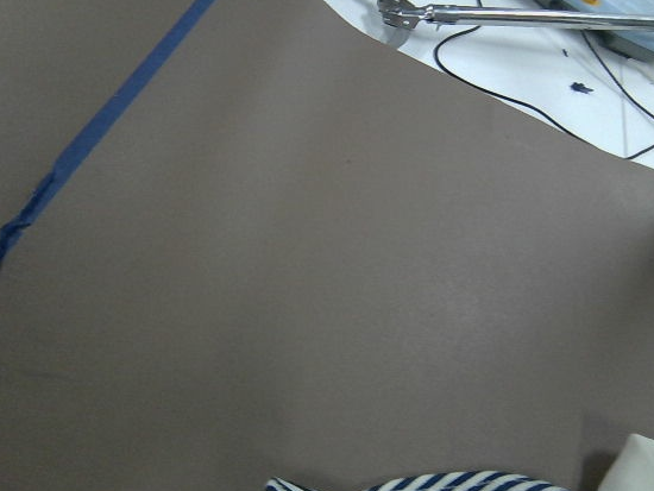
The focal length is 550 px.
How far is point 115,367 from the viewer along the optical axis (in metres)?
0.220

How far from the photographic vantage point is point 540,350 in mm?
289

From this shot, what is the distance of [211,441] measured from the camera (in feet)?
0.711

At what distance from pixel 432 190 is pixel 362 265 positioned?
7.5 cm

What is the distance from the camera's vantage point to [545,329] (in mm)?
296

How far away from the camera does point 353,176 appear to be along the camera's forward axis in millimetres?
311

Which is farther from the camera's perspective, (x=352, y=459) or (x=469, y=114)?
(x=469, y=114)

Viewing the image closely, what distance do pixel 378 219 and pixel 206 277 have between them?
0.100 meters

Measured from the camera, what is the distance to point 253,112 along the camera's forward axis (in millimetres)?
313

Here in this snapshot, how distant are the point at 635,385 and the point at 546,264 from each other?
0.080 m

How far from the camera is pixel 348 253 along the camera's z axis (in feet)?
0.927

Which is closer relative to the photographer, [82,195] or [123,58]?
[82,195]

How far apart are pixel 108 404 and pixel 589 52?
2.284ft

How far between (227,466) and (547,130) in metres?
0.312

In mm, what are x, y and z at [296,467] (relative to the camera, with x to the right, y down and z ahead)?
(-12, 89, 221)

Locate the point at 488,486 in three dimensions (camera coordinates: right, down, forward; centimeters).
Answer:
(6.9, 10.3, 23.5)

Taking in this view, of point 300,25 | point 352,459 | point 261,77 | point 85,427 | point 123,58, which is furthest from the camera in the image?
point 300,25

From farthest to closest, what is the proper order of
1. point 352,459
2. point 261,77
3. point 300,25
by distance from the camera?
point 300,25, point 261,77, point 352,459

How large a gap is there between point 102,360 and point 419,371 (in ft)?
0.453

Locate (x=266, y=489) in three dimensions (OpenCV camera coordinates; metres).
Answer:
(-0.023, 0.093, 0.213)

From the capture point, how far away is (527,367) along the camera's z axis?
0.280m

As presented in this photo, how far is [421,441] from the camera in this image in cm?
24.3

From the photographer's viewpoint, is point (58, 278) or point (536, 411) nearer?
point (58, 278)
